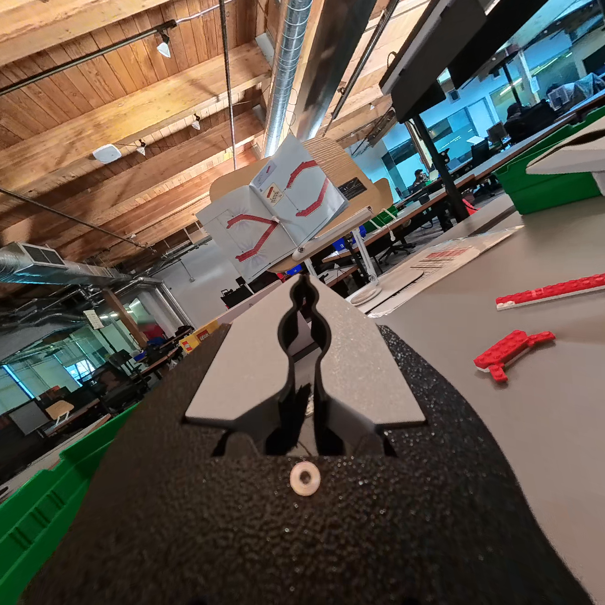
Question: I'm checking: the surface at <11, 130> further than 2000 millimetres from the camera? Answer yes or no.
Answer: Yes

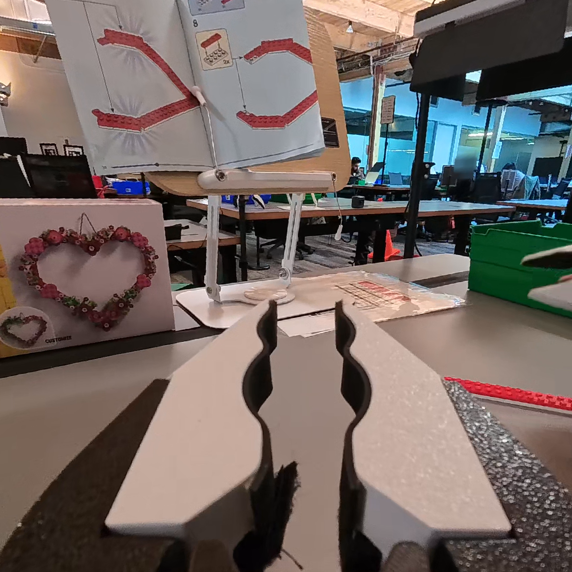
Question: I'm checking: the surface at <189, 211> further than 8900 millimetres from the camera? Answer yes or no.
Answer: No

